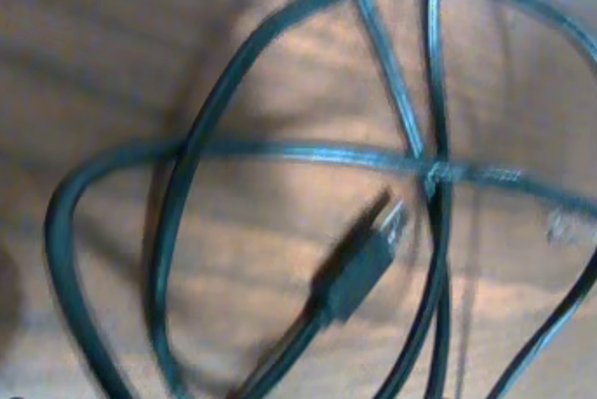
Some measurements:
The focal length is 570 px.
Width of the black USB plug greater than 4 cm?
no
